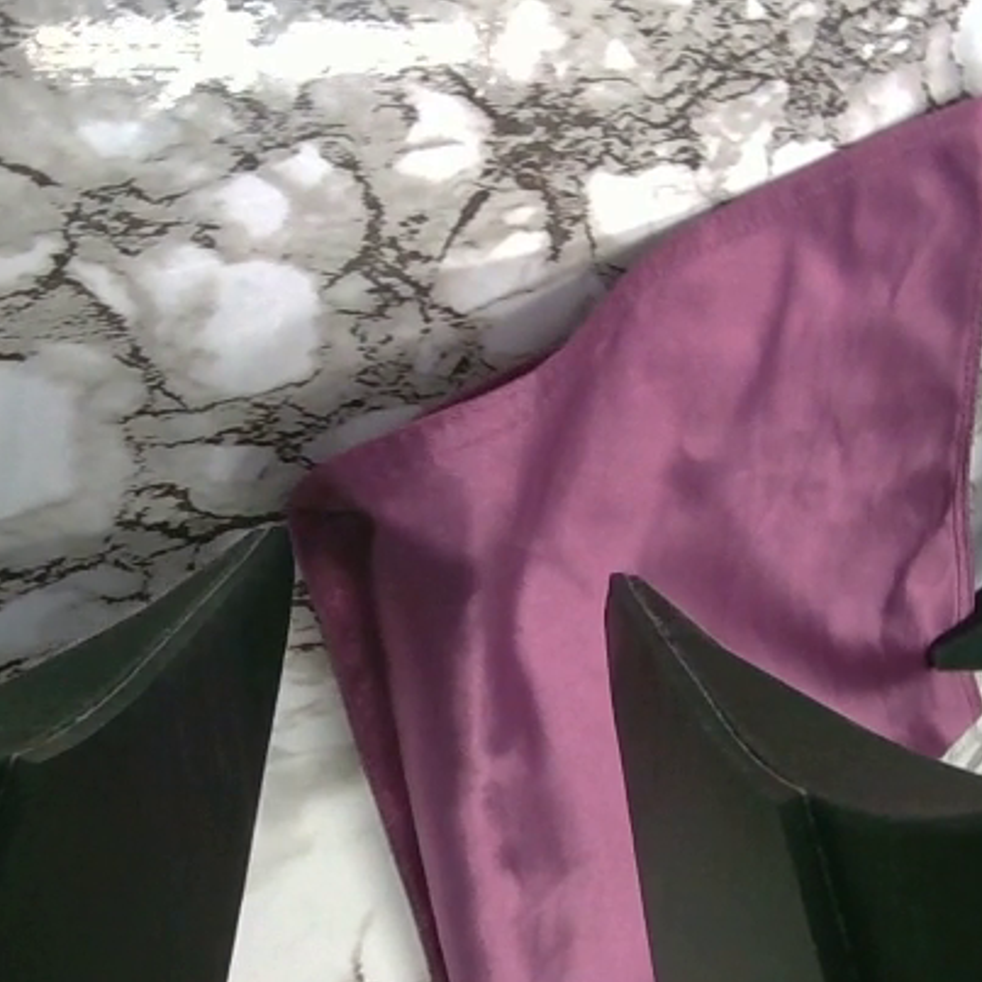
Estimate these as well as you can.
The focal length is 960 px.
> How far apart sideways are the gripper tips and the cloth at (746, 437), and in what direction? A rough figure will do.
7cm to the right
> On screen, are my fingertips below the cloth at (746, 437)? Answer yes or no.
yes
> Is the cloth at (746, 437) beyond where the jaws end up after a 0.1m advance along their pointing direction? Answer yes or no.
no
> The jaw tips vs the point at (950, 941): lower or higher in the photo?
higher
